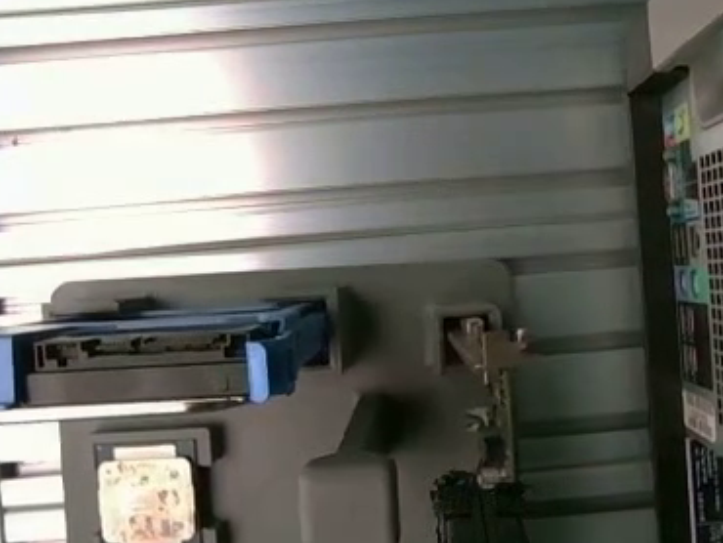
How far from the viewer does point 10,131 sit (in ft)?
1.28

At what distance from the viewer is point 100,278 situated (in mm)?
384

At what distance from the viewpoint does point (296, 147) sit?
1.231 ft

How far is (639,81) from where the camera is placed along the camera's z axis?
0.33m

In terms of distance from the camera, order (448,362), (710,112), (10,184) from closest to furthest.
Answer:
(710,112)
(448,362)
(10,184)

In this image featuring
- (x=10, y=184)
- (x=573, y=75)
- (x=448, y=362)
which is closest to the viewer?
(x=448, y=362)

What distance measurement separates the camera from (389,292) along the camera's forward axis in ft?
1.21

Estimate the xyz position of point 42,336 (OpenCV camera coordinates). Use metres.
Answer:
(-0.093, 0.019, 0.235)

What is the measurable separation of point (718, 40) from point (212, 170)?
0.23 metres

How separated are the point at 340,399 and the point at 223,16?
192 mm

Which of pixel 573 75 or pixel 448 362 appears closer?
pixel 448 362

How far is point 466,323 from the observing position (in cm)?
32.2

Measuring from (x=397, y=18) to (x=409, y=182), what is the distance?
7.8 centimetres

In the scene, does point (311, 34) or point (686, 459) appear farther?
point (311, 34)

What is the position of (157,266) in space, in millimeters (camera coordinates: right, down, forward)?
(-98, -2, 383)

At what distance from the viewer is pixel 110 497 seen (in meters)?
0.36

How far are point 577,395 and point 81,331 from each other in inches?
9.06

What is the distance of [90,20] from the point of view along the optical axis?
383 mm

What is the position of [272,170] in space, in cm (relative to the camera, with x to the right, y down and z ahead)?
(-4.2, -4.8, 37.6)

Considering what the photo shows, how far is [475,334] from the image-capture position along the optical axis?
308 millimetres

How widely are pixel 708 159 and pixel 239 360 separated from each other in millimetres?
200

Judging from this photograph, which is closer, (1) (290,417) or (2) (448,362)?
(2) (448,362)

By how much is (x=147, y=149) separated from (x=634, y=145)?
0.23 metres
